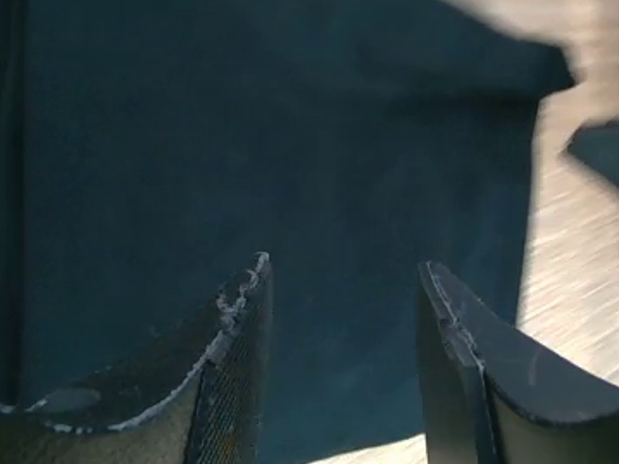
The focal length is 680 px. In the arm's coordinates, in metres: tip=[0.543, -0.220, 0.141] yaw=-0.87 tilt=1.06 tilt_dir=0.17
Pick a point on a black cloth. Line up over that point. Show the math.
Black cloth: pixel (240, 116)
Going straight down, the gripper lands at: (125, 234)
Offset right in the image: about 0.045 m
Offset up in the image: about 0.044 m
Image right, in the arm's axes = (cos(yaw), sin(yaw)) = (cos(-0.87), sin(-0.87)) = (0.645, -0.764)
Image up, in the arm's axes = (-sin(yaw), cos(yaw)) = (0.764, 0.645)
Move = offset right * image right + offset up * image up = 0.045 * (0.645, -0.764) + 0.044 * (0.764, 0.645) = (0.063, -0.006) m
Goal = tip + move = (0.543, -0.220) + (0.063, -0.006) = (0.606, -0.226) m
Distance to move = sqrt(0.063^2 + (-0.006)^2) = 0.063 m
Lined up already (within 0.02 m)? 0.063 >= 0.02, so no
